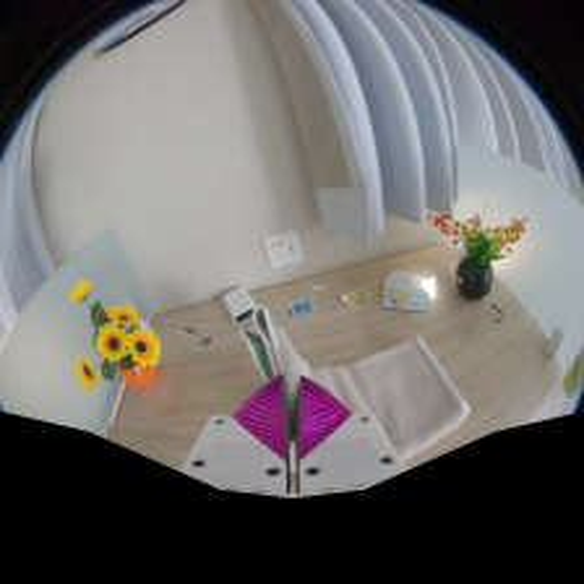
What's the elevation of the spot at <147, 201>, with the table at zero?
Its height is 33.3 cm.
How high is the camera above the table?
It's 33.7 cm up.
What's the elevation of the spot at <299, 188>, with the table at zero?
It's 24.0 cm up.
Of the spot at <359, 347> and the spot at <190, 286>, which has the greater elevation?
It's the spot at <190, 286>.
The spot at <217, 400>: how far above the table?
Its height is 0.0 cm.
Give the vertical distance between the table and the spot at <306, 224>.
Its height is 14.5 cm.
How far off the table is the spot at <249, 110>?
It's 45.6 cm up.
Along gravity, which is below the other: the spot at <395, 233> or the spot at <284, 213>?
The spot at <395, 233> is lower.
